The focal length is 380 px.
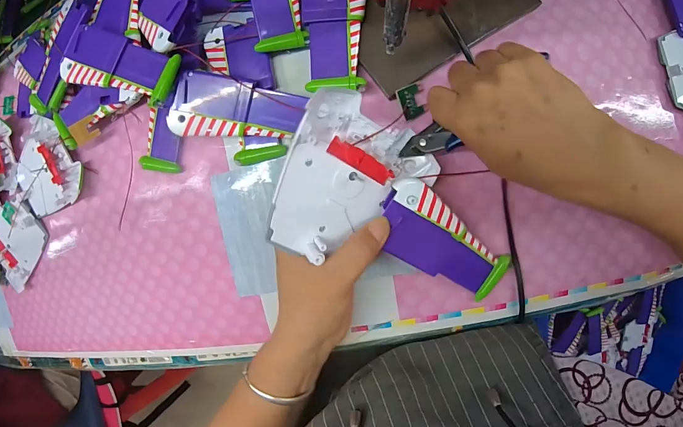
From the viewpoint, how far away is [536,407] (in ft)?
0.678

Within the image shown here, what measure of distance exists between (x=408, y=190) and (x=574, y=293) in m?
0.183

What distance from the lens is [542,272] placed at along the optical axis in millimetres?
290

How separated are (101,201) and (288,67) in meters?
0.229

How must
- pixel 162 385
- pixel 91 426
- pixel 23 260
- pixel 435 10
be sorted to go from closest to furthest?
pixel 435 10 → pixel 23 260 → pixel 91 426 → pixel 162 385

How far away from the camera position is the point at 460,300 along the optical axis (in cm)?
30.4

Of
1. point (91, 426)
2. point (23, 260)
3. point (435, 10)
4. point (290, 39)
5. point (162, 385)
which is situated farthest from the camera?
point (162, 385)

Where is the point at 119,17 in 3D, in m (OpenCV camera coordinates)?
(-0.189, -0.179, 0.263)

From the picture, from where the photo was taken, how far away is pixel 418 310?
31.0 cm

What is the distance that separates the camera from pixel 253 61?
284 millimetres

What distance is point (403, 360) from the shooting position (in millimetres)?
283

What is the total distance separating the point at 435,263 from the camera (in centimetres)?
27.6

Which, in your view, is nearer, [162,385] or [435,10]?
[435,10]

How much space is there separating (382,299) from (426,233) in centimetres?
7.8

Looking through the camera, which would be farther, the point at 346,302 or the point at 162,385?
the point at 162,385

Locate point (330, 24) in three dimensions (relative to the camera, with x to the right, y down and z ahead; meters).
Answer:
(-0.006, -0.144, 0.265)

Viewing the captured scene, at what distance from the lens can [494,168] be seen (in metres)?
0.213

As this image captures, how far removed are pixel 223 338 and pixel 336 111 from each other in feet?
0.769

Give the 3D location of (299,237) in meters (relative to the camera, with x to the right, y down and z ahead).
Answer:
(-0.028, 0.016, 0.249)

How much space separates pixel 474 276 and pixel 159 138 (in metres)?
0.293

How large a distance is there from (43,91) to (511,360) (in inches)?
19.40

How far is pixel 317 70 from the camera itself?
0.893ft
